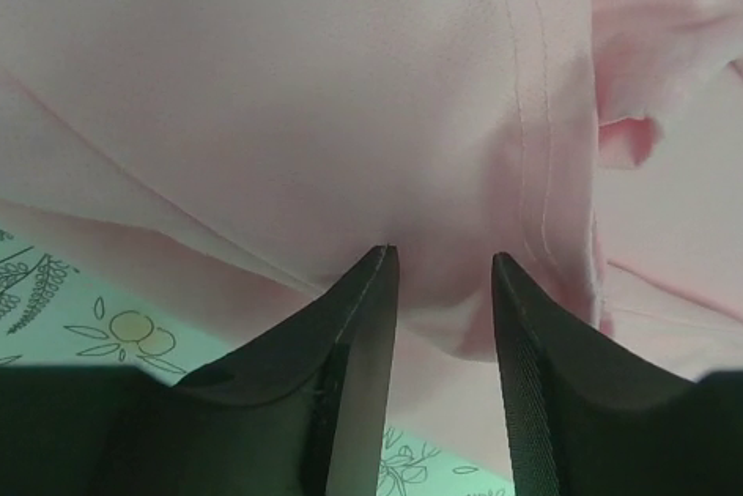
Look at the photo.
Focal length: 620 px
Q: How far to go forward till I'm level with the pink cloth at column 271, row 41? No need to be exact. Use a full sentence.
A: In the pointing direction, the distance still to close between the jaws and the pink cloth at column 271, row 41 is 0.03 m.
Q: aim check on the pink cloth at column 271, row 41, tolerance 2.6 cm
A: no
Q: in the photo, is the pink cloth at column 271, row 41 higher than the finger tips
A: Yes.
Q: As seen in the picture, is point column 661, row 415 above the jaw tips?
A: No.
